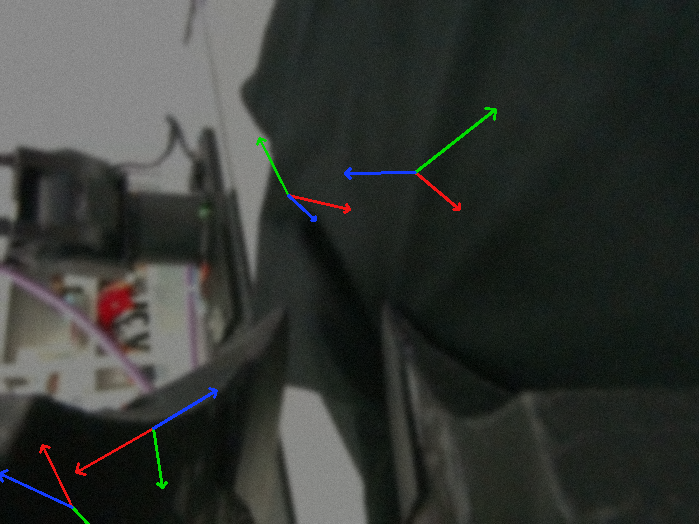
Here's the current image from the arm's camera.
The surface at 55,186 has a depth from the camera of 290 mm.
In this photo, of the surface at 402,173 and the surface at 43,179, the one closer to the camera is the surface at 402,173.
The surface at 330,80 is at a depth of 167 mm.
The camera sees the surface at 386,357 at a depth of 140 mm.
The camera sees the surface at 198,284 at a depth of 430 mm.
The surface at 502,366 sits 108 mm from the camera.
